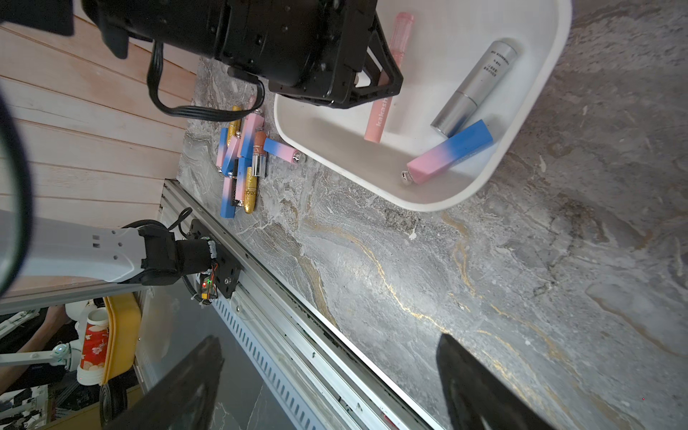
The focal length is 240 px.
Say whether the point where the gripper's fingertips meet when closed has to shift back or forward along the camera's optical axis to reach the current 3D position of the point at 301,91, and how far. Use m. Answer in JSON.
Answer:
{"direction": "forward", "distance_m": 0.068}

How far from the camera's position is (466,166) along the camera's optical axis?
223 millimetres

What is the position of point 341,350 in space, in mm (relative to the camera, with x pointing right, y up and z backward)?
(13, -164, -306)

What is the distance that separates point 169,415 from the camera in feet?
0.21

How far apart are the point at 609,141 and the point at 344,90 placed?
19.2 centimetres

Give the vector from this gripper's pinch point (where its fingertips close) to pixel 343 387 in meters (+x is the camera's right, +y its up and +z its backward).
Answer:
(0.014, -0.152, -0.204)

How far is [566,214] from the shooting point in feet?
0.60

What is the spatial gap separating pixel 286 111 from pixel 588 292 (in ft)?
1.06

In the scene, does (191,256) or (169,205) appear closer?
(191,256)

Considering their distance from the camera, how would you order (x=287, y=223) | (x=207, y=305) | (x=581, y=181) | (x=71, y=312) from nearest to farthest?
(x=581, y=181)
(x=287, y=223)
(x=207, y=305)
(x=71, y=312)

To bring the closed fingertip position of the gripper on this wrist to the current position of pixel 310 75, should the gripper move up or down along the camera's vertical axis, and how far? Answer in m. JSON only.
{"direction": "up", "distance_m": 0.134}

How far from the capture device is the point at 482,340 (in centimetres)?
21.3

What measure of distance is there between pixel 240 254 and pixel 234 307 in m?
0.09

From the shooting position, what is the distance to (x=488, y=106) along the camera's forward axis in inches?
8.37

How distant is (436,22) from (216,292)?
0.52 meters

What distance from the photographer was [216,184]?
507 millimetres

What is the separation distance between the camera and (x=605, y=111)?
0.17 meters

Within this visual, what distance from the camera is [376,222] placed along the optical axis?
0.918ft

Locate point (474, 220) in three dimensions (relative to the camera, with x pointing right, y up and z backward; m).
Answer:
(0.131, -0.007, -0.220)

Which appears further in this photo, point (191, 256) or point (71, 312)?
point (71, 312)

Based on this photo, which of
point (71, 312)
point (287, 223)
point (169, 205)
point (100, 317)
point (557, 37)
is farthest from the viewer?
point (71, 312)

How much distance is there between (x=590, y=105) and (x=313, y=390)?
0.40 meters

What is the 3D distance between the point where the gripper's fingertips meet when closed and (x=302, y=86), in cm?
14.7

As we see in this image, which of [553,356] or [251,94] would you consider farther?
[251,94]

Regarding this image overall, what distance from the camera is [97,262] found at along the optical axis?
0.964ft

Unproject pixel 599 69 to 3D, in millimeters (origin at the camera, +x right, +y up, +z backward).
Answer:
(195, 97, -175)

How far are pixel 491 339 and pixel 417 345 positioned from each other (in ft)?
0.22
